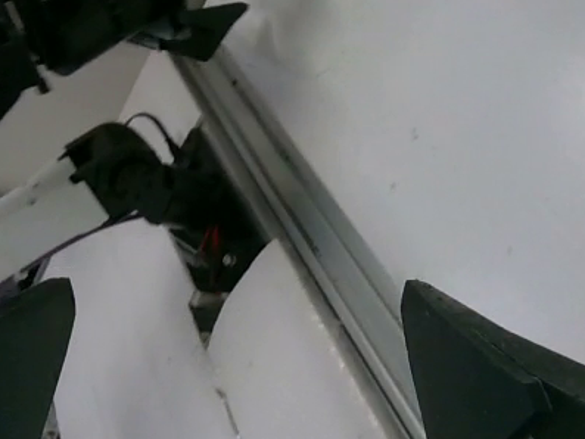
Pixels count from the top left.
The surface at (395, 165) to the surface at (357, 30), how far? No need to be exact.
13 cm

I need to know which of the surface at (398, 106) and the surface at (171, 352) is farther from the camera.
the surface at (171, 352)

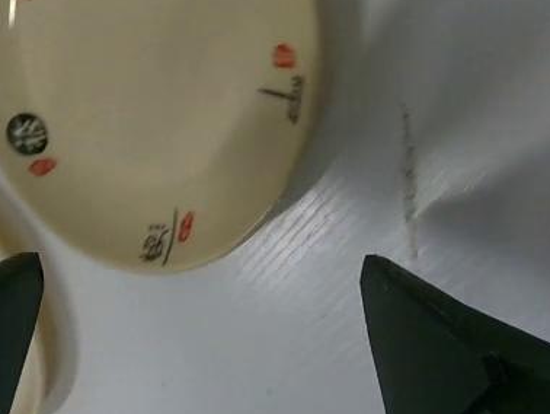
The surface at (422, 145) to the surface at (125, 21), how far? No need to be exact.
11 cm

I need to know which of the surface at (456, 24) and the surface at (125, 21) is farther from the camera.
the surface at (125, 21)

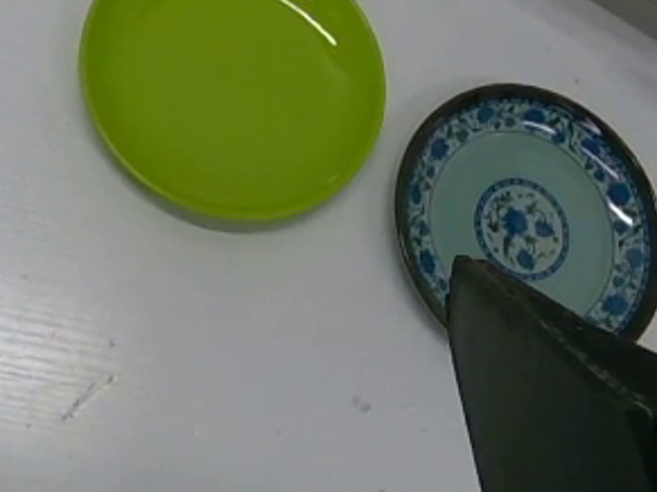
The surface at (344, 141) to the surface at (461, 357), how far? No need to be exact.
30 cm

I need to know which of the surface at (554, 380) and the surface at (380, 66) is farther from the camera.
the surface at (380, 66)

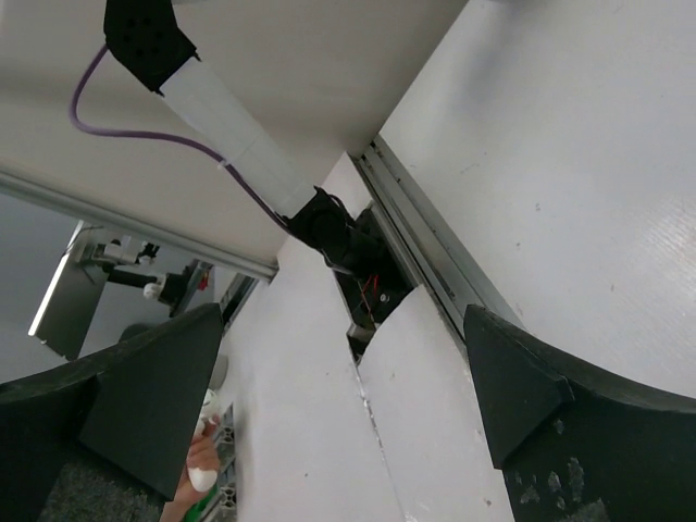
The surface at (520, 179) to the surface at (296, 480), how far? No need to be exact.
49 cm

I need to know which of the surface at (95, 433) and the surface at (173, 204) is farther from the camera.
the surface at (173, 204)

